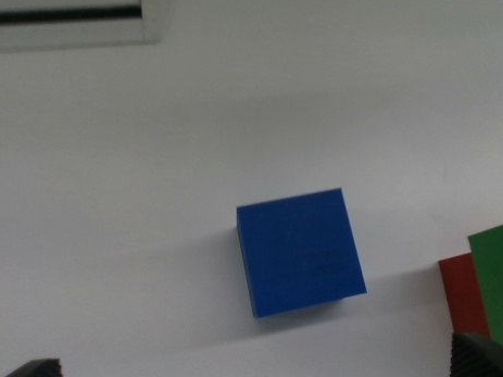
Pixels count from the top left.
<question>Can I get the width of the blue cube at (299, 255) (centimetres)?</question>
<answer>My estimate is 4.9 centimetres.</answer>
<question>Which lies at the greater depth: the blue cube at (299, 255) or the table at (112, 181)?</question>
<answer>The table, by depth.</answer>
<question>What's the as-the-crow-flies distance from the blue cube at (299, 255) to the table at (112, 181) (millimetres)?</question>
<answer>122 millimetres</answer>
